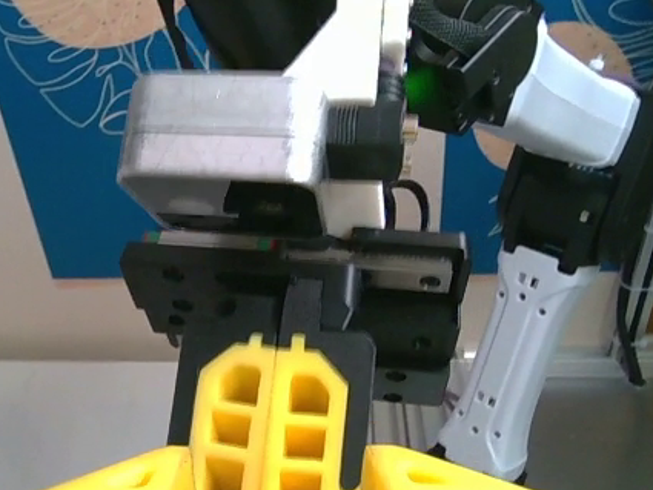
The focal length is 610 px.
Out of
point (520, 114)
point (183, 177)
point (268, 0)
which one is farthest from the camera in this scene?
point (520, 114)

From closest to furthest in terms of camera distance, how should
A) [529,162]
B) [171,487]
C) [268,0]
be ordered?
[171,487]
[268,0]
[529,162]

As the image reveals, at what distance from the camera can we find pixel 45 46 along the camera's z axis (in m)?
0.673

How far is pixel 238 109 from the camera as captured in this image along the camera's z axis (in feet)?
0.383

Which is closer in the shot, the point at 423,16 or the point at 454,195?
the point at 423,16

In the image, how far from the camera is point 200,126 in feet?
0.383

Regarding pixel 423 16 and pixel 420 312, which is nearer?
pixel 420 312

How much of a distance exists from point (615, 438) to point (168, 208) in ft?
2.453

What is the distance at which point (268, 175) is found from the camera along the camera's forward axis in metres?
0.113

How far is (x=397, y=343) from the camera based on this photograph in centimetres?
18.9

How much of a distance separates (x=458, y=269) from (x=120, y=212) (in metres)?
0.685

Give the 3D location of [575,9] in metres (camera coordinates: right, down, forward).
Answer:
(0.256, -0.243, 0.650)

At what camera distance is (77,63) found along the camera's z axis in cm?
68.3

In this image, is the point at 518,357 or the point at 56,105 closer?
the point at 518,357

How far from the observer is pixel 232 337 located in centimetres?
16.2

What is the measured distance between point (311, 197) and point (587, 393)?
78.2 centimetres

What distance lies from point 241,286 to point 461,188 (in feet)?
2.013

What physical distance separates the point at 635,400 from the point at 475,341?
0.204m

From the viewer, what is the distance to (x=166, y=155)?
11.6cm

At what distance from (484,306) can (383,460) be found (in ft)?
2.590

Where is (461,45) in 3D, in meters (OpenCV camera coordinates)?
(0.053, -0.079, 0.246)

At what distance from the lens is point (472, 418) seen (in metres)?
0.513

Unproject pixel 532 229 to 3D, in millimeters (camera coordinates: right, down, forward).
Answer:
(154, -11, 470)
